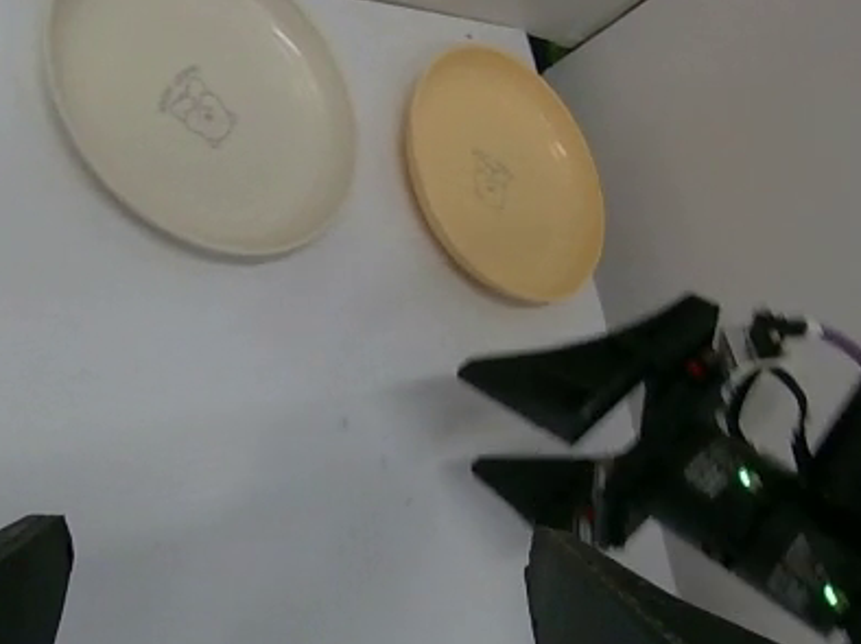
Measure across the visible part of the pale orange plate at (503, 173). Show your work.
Actual size ~ 19.9 cm
Opposite edges: (443, 56), (563, 296)
Size in pixels = sqrt((563 - 443)**2 + (296 - 56)**2) = 268 px
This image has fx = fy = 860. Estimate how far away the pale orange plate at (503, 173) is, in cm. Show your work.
Depth = focal length * actual size / size in pixels = 860 * 19.9 / 268 = 63.9 cm
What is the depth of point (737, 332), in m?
0.474
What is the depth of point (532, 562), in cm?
14.6
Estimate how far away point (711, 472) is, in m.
0.405
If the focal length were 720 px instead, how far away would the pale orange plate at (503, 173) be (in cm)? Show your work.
Depth = focal length * actual size / size in pixels = 720 * 19.9 / 268 = 53.5 cm
